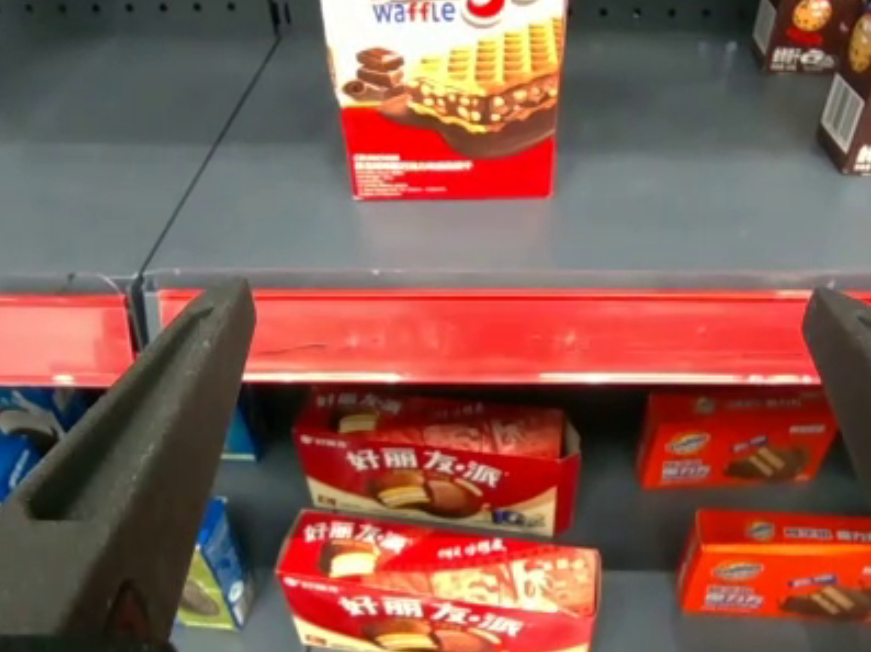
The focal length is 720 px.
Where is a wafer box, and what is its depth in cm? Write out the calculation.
Position in the image: (450, 64)
Opposite edges: (330, 65), (562, 65)
Span in the image = 562 - 330 = 232 px
Real span ~ 9.8 cm
Distance = focal length * real span / span in the image = 720 * 9.8 / 232 = 30.4 cm
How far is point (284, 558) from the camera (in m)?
0.532
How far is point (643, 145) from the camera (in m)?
0.380
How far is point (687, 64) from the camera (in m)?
0.455
